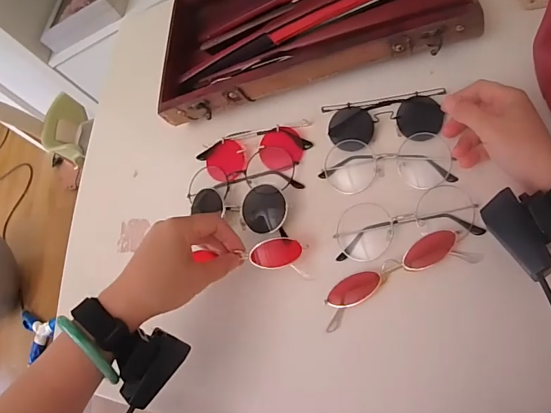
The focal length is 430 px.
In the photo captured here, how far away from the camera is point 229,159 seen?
45.8cm

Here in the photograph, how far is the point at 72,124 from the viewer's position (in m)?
1.341

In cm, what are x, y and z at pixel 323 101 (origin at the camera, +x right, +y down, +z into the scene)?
(5.1, -11.0, 43.5)

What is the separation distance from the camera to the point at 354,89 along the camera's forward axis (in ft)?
1.386

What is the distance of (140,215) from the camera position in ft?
1.641

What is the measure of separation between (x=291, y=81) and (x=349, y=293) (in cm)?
21.7

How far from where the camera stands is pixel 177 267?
322mm

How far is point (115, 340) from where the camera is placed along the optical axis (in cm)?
29.8

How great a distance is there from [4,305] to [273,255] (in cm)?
150.5

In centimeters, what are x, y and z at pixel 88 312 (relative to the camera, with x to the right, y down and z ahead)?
(-14.4, 8.6, 30.3)

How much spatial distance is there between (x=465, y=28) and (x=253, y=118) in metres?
0.253

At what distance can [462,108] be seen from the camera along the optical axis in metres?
0.320

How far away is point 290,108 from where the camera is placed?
1.490 feet

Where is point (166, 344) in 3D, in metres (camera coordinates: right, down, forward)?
(-0.082, 0.109, 0.311)

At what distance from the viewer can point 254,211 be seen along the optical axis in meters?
0.433
